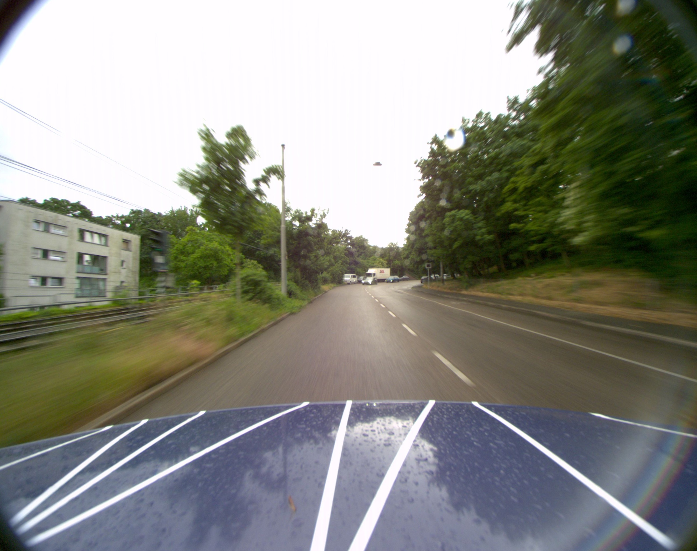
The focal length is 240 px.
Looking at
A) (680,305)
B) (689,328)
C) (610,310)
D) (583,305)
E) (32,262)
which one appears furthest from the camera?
(32,262)

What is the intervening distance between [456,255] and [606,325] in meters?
13.3

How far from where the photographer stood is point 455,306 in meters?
13.9

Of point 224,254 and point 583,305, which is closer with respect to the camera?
point 583,305

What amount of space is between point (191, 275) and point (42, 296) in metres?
23.4

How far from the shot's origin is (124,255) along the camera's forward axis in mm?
32408

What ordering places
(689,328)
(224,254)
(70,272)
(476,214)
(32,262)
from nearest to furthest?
(689,328) < (476,214) < (32,262) < (70,272) < (224,254)

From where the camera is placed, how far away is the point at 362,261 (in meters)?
65.4

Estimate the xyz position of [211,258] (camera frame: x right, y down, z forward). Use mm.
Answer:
(-22055, -3193, 39017)

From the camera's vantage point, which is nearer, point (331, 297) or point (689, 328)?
point (689, 328)

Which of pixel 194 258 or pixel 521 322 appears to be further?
pixel 194 258

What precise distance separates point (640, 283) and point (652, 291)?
8.51 feet

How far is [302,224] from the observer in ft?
57.2

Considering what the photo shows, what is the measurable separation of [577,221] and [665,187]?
9.43 ft

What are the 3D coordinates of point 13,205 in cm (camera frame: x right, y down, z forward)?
(-3005, -650, 2187)

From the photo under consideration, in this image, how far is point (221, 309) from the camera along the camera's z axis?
23.1ft

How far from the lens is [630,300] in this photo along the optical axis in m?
8.05

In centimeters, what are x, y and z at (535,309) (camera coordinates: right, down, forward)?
(853, 143, 1126)

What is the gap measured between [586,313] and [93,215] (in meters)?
75.3

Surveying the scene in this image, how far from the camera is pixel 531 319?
9.62 metres

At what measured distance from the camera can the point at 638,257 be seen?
7737mm

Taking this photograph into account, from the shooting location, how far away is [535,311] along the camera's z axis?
10.5m

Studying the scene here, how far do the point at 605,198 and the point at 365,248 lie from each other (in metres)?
71.7
